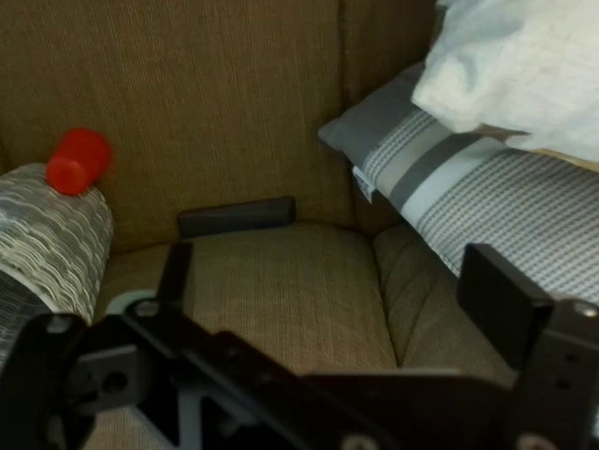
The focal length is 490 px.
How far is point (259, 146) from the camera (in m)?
0.714
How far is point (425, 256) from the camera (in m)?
0.693
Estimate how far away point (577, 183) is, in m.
0.490
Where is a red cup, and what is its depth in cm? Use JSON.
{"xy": [78, 163], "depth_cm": 65.4}
